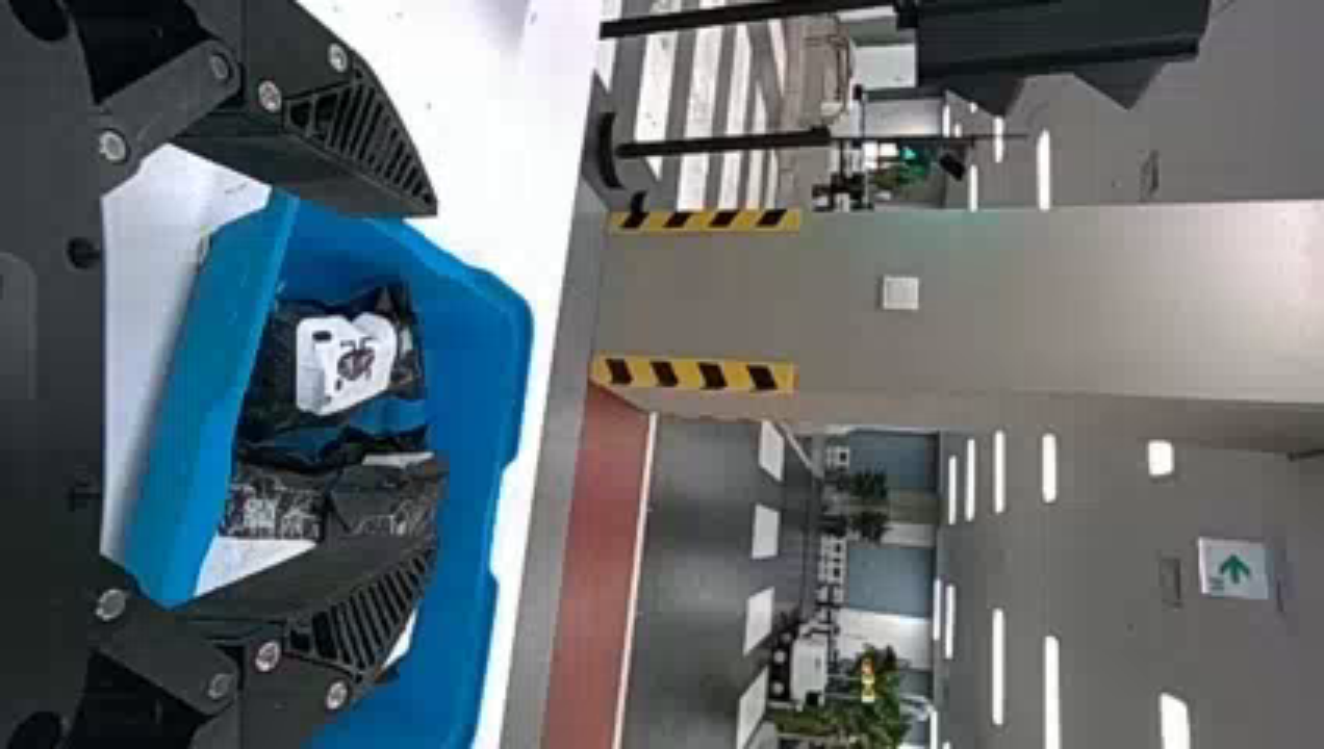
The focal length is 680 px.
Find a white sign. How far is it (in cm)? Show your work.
Pixel: (1235, 560)
Endpoints: (1235, 541), (1235, 597)
Size in pixels = 597 - 541 = 56 px
Real size: about 22.3 cm
Distance from the camera = focal length * real size / size in pixels = 680 * 22.3 / 56 = 270.8 cm
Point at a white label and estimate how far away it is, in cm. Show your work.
Pixel: (348, 351)
Endpoints: (348, 323), (348, 407)
Size in pixels = 407 - 323 = 84 px
Real size: about 4.7 cm
Distance from the camera = focal length * real size / size in pixels = 680 * 4.7 / 84 = 38.0 cm
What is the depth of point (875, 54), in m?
9.603
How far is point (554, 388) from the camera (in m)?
2.387
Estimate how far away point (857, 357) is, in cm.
241.4
